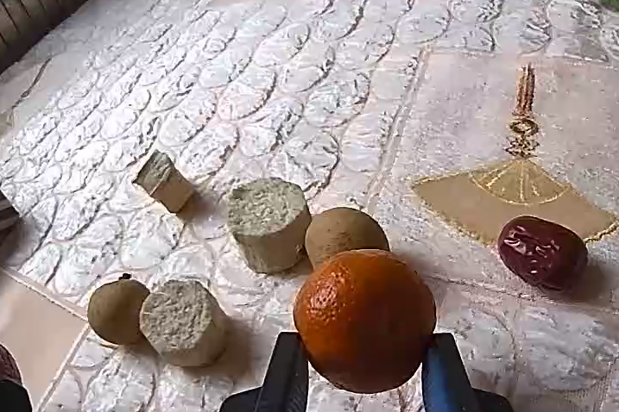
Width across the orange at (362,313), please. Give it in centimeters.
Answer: 3.2 cm
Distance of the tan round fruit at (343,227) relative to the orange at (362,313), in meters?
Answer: 0.053 m
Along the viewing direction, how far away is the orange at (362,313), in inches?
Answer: 4.4 in
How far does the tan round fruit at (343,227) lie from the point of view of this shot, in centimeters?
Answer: 16.1 cm
